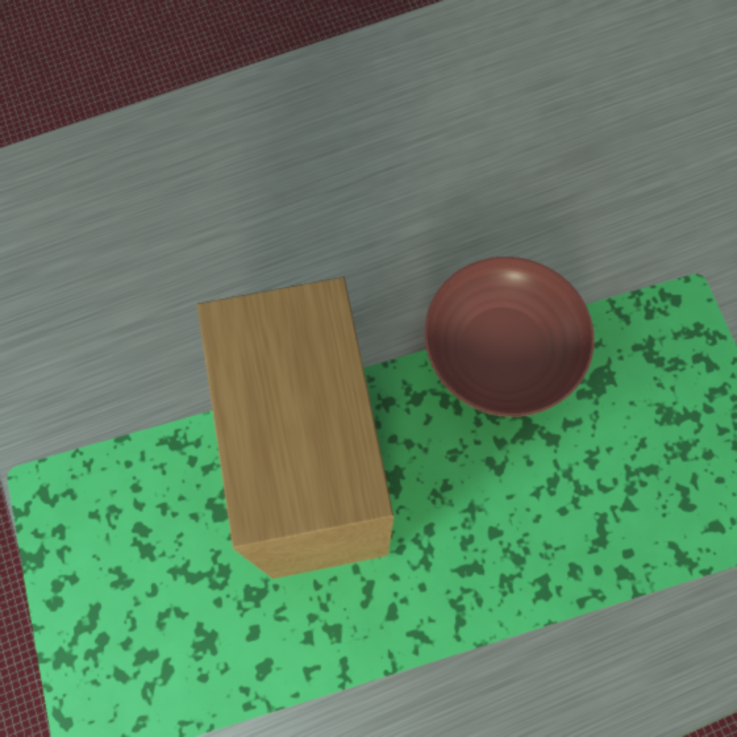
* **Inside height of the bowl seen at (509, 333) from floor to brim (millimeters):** 27 mm
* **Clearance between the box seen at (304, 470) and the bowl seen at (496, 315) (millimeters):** 53 mm
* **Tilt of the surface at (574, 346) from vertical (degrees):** 48°
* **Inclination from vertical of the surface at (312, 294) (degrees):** 90°
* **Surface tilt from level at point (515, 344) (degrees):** 0°
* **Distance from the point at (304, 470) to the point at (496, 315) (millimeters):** 264 mm
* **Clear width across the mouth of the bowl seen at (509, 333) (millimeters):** 115 mm
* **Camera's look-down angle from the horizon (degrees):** 72°
